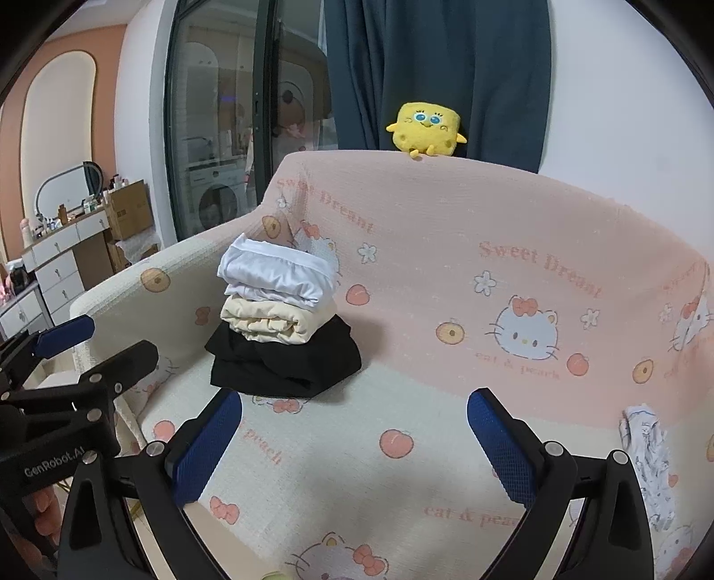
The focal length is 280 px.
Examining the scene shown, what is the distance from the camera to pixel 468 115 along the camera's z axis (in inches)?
21.03

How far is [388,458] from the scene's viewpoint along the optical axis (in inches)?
15.27

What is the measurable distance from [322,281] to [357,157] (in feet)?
1.374

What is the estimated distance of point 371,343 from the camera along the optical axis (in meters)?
0.624

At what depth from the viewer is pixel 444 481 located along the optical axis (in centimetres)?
35.1

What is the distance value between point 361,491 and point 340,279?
1.851 ft

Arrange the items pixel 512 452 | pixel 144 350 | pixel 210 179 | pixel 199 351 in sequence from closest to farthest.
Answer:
1. pixel 512 452
2. pixel 144 350
3. pixel 199 351
4. pixel 210 179

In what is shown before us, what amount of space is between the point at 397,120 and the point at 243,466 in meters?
0.826

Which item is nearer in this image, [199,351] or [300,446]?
[300,446]

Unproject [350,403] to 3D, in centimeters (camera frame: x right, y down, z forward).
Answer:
(-1.3, 17.5, 47.6)

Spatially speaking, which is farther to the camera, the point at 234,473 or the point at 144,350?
the point at 234,473

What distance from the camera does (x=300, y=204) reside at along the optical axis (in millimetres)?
728

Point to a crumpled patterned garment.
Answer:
(647, 464)

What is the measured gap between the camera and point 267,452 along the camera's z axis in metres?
0.380

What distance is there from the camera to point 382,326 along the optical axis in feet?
2.229

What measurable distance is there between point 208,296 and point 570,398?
0.847 metres

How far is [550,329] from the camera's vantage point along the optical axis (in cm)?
54.7

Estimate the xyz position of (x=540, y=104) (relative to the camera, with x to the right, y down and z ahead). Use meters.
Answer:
(0.427, -0.473, 0.398)
